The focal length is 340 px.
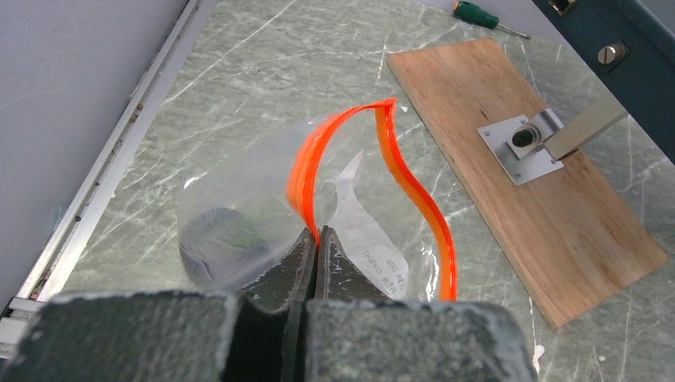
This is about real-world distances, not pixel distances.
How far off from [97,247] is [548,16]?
0.449 metres

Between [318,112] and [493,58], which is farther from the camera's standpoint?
[493,58]

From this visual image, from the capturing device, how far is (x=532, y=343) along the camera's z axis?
39.0 cm

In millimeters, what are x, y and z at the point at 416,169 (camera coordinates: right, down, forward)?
(109, -32, 469)

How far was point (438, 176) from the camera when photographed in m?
0.470

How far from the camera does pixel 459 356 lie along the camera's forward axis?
0.100 ft

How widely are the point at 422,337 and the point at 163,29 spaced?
0.615 m

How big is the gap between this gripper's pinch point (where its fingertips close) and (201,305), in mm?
116

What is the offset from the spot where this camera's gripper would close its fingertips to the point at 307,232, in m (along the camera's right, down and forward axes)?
(-0.005, -0.002, -0.019)

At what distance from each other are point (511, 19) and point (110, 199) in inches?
28.48

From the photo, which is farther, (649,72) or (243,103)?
(243,103)

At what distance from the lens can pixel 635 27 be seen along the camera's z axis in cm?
18.9

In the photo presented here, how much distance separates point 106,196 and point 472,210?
445 millimetres

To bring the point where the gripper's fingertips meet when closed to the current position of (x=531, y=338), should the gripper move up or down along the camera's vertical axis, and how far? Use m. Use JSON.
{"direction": "down", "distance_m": 0.150}

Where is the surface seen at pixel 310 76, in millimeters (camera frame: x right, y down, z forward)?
(-38, -174, 510)

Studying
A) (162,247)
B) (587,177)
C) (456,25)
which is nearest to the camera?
(162,247)

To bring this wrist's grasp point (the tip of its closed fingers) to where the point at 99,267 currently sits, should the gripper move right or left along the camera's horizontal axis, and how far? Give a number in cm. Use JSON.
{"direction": "left", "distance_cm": 23.4}

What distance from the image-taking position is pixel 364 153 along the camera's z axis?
45.0 cm

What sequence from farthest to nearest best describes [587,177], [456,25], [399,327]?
1. [456,25]
2. [587,177]
3. [399,327]

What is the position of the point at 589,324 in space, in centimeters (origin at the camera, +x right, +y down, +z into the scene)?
(30.7, 15.9, 41.3)

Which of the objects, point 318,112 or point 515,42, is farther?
point 515,42

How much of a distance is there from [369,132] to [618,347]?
1.324 ft

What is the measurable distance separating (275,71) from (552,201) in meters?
0.433

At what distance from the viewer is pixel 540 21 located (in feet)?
2.099

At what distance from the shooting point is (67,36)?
348 millimetres

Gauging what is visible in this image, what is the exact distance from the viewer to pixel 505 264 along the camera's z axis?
42.9 centimetres

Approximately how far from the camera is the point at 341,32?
566 mm
